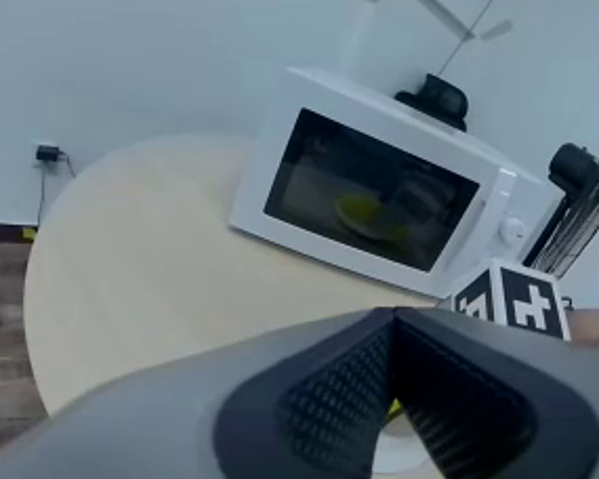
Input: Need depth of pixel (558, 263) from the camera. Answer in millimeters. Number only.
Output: 985
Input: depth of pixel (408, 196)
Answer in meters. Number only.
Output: 0.422
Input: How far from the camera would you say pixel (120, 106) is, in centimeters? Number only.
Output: 102.6
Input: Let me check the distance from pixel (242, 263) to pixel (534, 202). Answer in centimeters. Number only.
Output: 43.4
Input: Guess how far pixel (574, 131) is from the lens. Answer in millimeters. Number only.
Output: 1079
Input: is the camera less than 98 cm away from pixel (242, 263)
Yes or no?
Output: Yes.
